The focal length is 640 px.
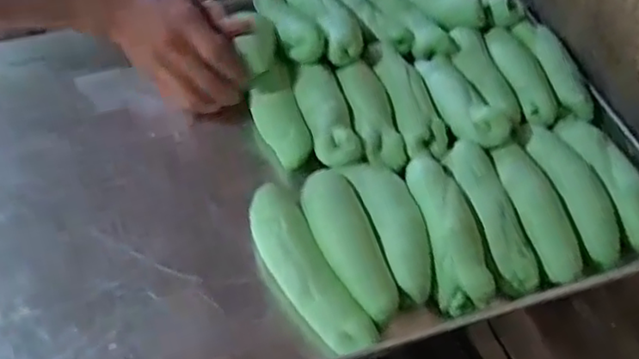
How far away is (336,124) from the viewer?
59.3cm

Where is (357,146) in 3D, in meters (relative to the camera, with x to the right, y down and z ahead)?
(0.034, -0.030, 0.578)

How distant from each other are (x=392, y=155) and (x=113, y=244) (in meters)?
0.259

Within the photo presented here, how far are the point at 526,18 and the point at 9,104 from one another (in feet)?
1.857

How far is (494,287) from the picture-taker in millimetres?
518

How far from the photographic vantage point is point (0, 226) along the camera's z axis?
56.3 centimetres

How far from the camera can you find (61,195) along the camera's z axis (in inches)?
23.24

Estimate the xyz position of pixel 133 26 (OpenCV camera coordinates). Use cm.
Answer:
(-17.9, -14.8, 61.6)

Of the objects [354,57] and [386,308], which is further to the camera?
[354,57]

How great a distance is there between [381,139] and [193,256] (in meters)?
0.198

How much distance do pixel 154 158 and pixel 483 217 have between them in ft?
1.021

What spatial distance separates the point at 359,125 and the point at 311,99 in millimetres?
56

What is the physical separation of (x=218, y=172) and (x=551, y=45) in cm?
37.3

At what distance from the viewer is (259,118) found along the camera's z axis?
0.622m

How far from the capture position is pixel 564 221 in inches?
21.76

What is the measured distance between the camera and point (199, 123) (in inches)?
24.98

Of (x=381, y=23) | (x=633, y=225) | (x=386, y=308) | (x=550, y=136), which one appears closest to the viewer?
(x=386, y=308)

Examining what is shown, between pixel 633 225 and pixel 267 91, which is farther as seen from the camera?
pixel 267 91

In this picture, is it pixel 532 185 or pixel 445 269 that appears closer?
pixel 445 269

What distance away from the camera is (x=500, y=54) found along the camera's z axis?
0.674 meters

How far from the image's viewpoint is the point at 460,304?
50.9 cm

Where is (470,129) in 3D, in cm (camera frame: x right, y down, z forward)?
(13.9, -4.7, 59.0)

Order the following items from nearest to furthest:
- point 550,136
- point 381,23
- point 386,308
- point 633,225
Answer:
point 386,308
point 633,225
point 550,136
point 381,23
